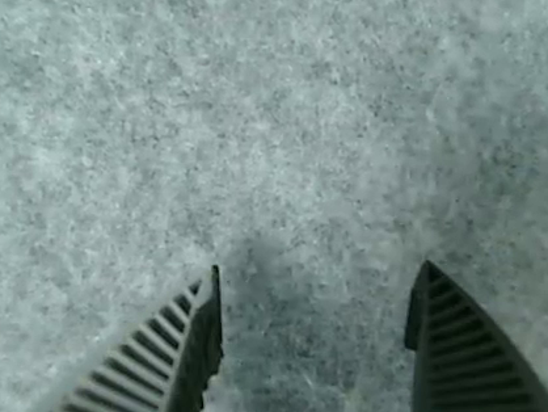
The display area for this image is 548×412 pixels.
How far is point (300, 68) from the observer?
14.2 centimetres

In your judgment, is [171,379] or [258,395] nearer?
[171,379]

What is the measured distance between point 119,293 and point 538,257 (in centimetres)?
10.5

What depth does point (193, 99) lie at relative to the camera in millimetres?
140

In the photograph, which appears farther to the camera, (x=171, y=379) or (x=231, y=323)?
(x=231, y=323)

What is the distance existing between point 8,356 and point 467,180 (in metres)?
0.12

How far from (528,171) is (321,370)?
73 mm

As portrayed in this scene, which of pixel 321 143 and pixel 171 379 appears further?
pixel 321 143

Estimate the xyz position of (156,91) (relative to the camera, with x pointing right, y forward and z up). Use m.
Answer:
(-0.027, 0.139, 0.027)

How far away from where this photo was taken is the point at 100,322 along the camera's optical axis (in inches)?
5.50

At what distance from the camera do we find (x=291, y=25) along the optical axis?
14.1 cm

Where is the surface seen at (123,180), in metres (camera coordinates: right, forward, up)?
(-0.035, 0.139, 0.006)

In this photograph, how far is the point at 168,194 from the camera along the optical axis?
14.0 centimetres

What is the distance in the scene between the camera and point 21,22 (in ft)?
0.44

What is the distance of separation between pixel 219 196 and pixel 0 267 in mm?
52

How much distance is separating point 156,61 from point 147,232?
40 mm

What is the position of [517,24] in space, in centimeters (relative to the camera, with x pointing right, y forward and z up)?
(6.0, 14.7, 4.5)

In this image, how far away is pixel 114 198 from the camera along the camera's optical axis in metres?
0.14

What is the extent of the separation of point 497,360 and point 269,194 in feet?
0.22

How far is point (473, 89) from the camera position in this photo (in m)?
0.15

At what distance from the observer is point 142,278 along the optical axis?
0.14m
